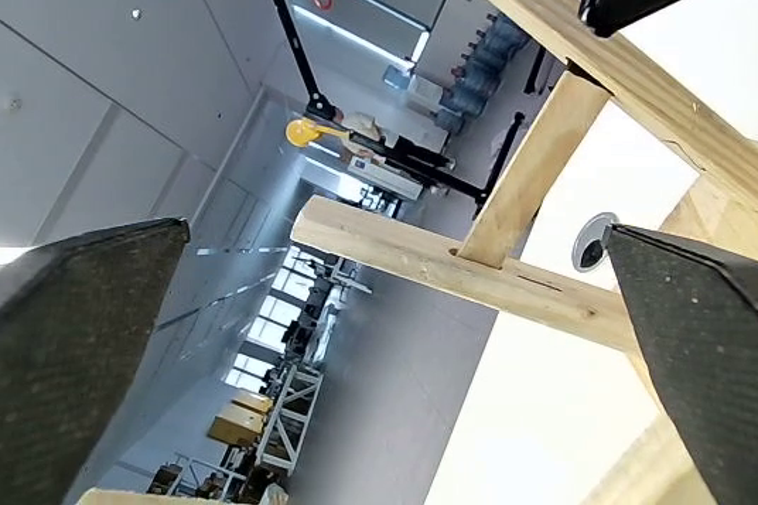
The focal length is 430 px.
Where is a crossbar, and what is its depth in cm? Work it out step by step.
Location: (521, 183)
Opposite edges: (511, 160), (551, 185)
Size in pixels = sqrt((551 - 511)^2 + (185 - 160)^2) = 47 px
True size ≈ 2.1 cm
Depth = focal length * true size / size in pixels = 430 * 2.1 / 47 = 19.2 cm
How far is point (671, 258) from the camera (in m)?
0.074
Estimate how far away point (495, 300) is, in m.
0.193
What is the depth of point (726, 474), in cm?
6.0
